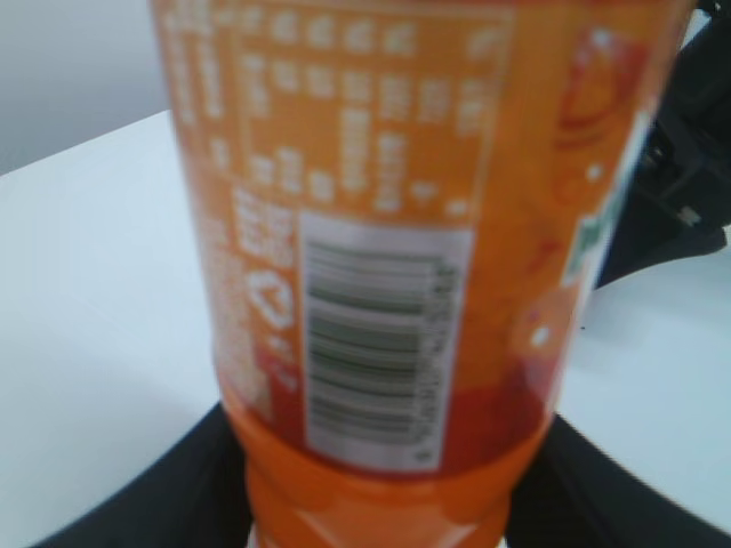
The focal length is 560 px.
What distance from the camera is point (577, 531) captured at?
7.4cm

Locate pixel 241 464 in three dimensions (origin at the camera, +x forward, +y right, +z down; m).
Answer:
(0.095, -0.021, 0.035)

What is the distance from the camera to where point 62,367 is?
0.243 meters

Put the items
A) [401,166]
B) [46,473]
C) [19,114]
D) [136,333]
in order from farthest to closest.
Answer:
[19,114] > [136,333] > [46,473] > [401,166]

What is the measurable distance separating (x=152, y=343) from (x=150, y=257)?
67 millimetres

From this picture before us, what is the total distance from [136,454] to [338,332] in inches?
7.38

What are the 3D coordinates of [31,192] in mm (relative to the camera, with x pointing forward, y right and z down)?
(353, -211, -41)

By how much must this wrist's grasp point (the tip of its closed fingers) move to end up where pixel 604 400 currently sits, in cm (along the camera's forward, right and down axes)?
(11.0, 9.4, 2.5)

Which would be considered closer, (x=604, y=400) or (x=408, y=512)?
(x=408, y=512)

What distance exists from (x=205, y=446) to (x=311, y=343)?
42 millimetres

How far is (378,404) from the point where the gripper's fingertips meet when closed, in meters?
0.063

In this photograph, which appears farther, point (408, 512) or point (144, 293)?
point (144, 293)

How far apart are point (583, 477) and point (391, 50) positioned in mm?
67

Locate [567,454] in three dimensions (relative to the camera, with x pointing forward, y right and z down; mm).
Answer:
(86, 30, 30)

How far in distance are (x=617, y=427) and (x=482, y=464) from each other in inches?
6.96

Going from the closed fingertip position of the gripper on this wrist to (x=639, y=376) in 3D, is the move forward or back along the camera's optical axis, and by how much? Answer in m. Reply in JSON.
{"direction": "forward", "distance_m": 0.121}

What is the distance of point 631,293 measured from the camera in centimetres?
28.5

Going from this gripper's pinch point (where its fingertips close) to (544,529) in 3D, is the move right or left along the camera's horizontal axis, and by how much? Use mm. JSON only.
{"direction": "right", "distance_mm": 25}

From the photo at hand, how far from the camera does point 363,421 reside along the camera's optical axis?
6.1cm

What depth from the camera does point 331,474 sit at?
6.7cm

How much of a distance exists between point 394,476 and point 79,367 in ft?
0.726

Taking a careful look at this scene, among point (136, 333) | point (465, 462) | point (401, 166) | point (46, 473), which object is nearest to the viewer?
point (401, 166)

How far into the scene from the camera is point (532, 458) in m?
0.088

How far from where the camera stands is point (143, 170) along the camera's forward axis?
38.3cm

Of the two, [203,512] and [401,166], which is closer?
[401,166]

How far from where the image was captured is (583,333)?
261mm

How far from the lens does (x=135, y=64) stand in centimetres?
51.2
